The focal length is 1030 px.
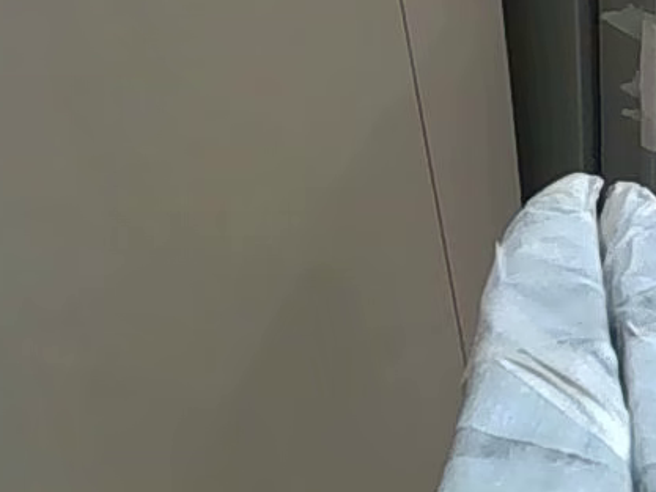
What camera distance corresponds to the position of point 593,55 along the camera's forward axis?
2.131 feet

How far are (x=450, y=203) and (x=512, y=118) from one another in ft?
0.245

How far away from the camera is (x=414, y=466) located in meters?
0.875

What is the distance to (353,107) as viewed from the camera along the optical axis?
0.626m

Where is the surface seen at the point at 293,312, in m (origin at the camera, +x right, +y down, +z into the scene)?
(-0.019, 0.043, 0.687)

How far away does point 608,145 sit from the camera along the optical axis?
686mm

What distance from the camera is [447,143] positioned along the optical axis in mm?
696

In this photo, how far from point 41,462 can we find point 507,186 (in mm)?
371

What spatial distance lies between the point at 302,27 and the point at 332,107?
0.060 meters

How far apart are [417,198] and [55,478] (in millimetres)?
286

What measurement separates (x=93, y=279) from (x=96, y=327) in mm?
33

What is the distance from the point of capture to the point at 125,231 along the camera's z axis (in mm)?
576

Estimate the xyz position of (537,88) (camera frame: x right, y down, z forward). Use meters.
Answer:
(0.146, -0.109, 0.694)

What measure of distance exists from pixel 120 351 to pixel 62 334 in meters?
0.041

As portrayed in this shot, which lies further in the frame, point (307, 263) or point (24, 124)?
point (307, 263)

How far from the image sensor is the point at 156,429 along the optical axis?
0.667 metres

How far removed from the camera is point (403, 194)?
696mm

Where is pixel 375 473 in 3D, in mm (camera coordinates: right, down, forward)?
(42, 189, 851)

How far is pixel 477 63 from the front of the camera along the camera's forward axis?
0.673 metres
